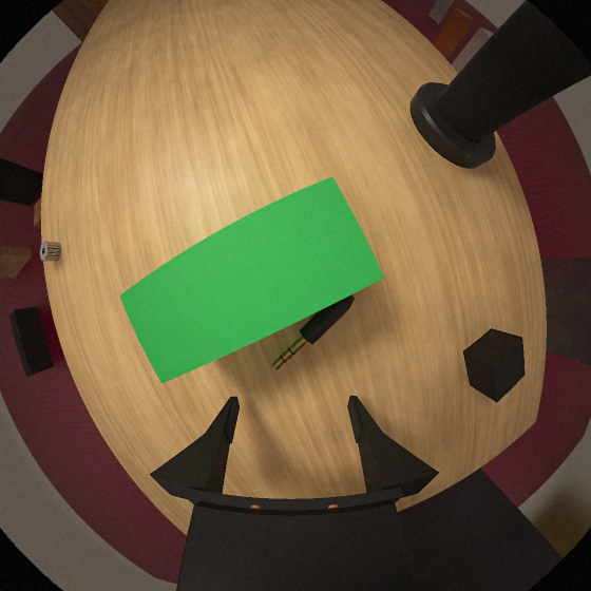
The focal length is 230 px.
Q1. What distance separates the gear at <51, 251> from the camera?
A1. roughly 13.5 cm

Q2. distance camera the plug at <315, 329>
A2. roughly 14.2 cm

Q3. What's the depth to the block at <251, 280>?
A3. roughly 9.1 cm

Q4. Find the distance between the point at <78, 332> and the camera.
A4. roughly 15.5 cm

Q5. Measured from the camera, is the cube at <495, 363> farther than the point at <42, 315>? Return a boolean.
A5. false

